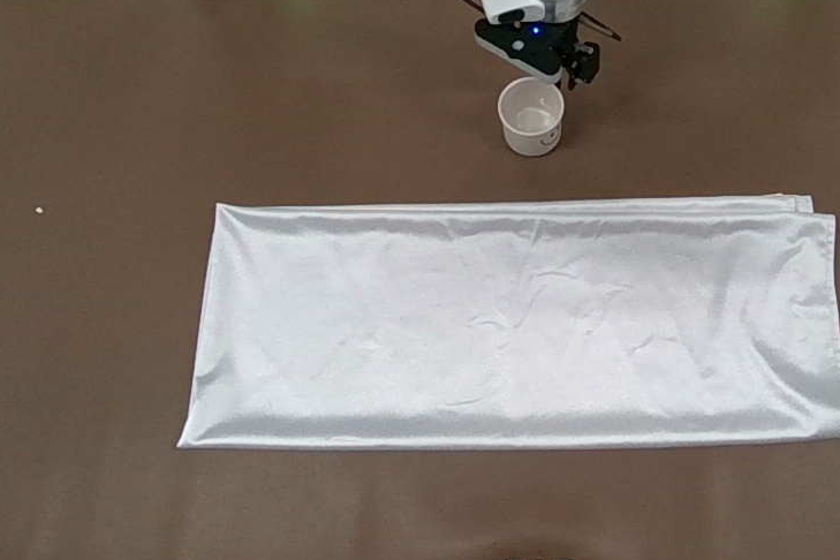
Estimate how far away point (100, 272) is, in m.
1.10
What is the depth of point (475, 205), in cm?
110.8
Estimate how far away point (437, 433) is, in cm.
100.5
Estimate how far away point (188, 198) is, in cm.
114.3
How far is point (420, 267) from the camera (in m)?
1.10
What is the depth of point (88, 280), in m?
1.11
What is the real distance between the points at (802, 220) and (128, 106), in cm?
104.5
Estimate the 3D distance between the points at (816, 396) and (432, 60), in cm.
75.2
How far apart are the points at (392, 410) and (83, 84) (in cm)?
73.3
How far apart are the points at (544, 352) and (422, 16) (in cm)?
58.5
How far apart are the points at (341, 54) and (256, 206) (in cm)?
28.9
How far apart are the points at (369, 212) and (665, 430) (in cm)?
51.4
